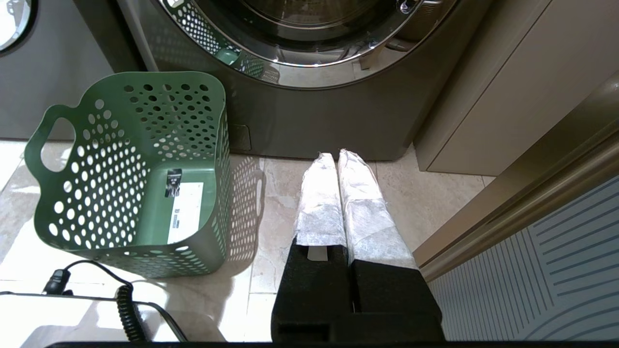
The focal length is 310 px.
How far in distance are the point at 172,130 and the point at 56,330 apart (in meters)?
0.482

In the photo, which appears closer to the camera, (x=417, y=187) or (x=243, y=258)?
(x=243, y=258)

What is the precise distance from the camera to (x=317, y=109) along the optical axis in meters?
0.741

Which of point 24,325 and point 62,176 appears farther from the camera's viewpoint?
point 24,325

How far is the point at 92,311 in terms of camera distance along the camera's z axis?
0.654 metres

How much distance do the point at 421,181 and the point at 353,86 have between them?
402 millimetres

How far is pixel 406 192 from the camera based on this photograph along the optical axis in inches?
35.57

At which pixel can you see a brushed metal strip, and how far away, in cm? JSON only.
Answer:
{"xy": [522, 193], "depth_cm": 41.0}

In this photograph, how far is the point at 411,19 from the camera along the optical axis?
54.3 cm

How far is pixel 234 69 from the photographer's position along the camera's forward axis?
63.3 centimetres

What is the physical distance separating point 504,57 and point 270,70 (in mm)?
456

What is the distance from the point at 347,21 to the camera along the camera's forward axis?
573 mm

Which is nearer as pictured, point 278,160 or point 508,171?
point 508,171

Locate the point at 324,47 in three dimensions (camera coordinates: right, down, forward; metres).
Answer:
(0.025, -0.247, 0.607)

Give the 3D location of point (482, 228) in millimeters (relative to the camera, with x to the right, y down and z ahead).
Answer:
(264, 82, 481)

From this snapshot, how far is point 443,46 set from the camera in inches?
23.68

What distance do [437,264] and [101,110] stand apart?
74.2cm

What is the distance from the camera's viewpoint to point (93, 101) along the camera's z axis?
616mm
